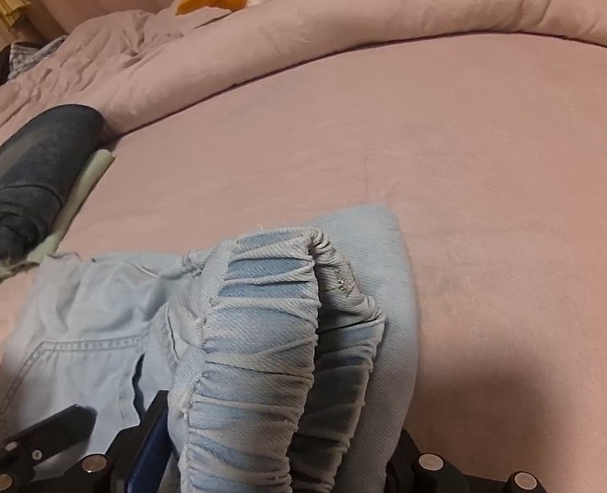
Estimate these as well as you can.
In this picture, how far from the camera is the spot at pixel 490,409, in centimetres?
About 7.9 centimetres
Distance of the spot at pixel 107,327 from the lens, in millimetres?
About 135 millimetres
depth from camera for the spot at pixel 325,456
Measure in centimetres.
About 7.1 centimetres
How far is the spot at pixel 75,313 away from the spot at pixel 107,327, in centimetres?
About 2.9 centimetres
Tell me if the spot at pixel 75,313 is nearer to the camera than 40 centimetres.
Yes
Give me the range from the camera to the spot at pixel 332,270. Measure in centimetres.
About 9.0 centimetres
